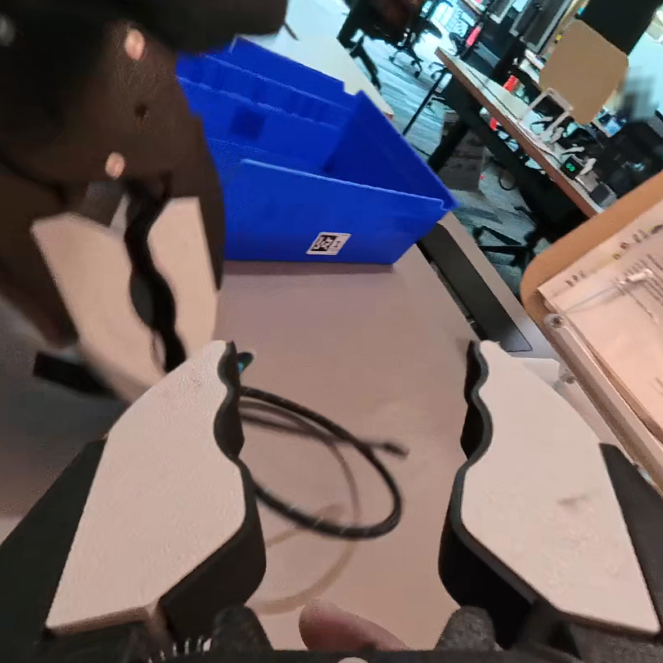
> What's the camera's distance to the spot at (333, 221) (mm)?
427
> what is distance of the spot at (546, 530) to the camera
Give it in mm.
68
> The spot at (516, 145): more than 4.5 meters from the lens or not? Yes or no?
no
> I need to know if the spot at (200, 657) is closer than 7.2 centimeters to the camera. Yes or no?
yes
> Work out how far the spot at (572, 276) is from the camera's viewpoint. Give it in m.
0.45
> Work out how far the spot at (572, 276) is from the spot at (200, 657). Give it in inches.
19
